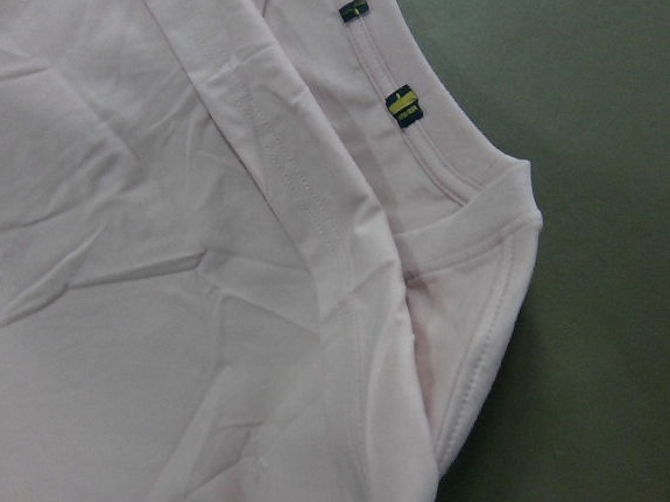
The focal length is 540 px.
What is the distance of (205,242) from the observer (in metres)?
0.250

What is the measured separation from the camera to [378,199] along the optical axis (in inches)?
9.08

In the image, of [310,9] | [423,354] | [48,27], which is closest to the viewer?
[423,354]

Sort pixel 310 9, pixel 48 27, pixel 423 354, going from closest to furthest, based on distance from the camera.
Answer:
pixel 423 354 → pixel 310 9 → pixel 48 27

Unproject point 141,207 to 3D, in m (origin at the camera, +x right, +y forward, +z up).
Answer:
(-0.091, 0.256, 0.020)

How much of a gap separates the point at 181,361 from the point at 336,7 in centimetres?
17.5

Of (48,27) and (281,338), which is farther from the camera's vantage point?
(48,27)

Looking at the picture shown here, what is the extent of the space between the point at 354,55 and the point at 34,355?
21.1 cm

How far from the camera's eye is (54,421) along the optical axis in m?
0.265

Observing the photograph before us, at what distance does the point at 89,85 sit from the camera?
0.854 ft

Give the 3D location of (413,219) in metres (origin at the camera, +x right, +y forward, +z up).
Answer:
(0.033, 0.230, 0.013)

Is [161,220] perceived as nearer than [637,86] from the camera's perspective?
No

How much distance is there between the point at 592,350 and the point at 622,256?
40mm

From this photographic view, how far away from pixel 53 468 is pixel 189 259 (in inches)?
5.00

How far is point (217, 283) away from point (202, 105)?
3.24 inches

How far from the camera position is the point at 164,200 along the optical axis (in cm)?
25.3

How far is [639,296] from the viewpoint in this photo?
21.4cm

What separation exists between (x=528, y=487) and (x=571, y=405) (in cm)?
3.9

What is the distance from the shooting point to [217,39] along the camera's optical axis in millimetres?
246

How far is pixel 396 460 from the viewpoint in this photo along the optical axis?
0.183 m

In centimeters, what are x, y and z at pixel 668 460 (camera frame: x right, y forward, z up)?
(13.3, 21.2, -8.4)

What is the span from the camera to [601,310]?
21.7 centimetres

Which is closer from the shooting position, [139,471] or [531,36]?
[531,36]
